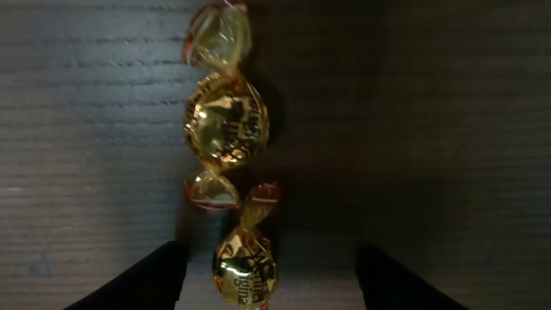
Q: What is the depth value of the spot at pixel <443, 50>? Give it in inches.
A: Relative to the camera, the spot at pixel <443, 50> sits at a depth of 3.0 inches.
Q: Can you measure the spot at pixel <443, 50> to the gold candy at <247, 271>? Give it in inches.
A: A string stretched from the spot at pixel <443, 50> to the gold candy at <247, 271> would measure 3.3 inches.
Q: Where along the depth axis is the gold candy at <247, 271>, counting from the camera? Give it in inches.
A: Seen from the camera, the gold candy at <247, 271> lies at a depth of 3.3 inches.
Q: How far into the scene is the spot at pixel <108, 89>, counting from the camera? Give it in inches.
A: The distance from the camera to the spot at pixel <108, 89> is 3.0 inches.
